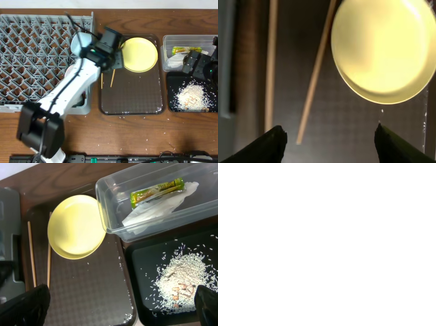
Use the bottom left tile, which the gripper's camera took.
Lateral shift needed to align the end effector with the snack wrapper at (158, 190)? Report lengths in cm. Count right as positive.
9.2
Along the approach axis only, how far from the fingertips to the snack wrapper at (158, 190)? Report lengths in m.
0.314
